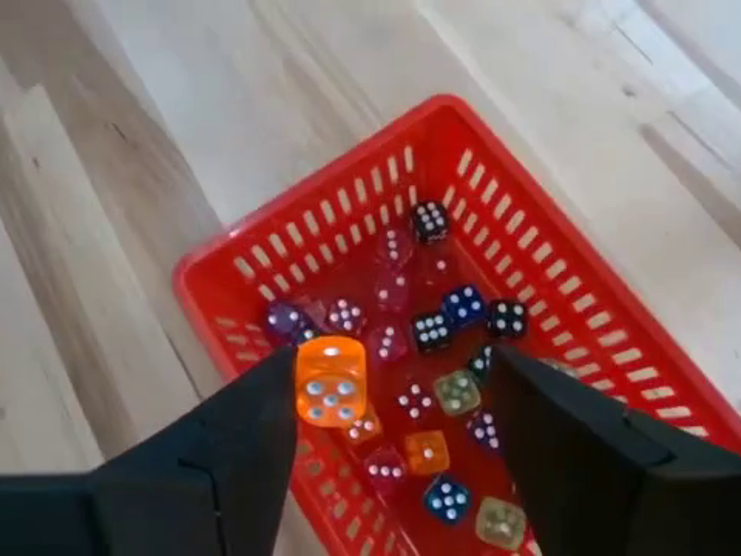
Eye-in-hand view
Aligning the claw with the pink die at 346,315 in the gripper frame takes 1 centimeter to the left and 3 centimeters down.
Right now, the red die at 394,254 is 10 centimeters from the gripper tips.
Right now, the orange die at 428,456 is 9 centimeters from the gripper tips.
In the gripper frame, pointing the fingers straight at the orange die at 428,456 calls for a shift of 2 centimeters to the right and 7 centimeters down.
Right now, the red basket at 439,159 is 10 centimeters from the gripper tips.
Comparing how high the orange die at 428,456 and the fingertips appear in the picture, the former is lower.
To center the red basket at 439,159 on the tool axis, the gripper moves 2 centimeters to the right and 3 centimeters up.
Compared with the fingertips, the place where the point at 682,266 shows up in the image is higher.
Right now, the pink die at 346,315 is 9 centimeters from the gripper tips.
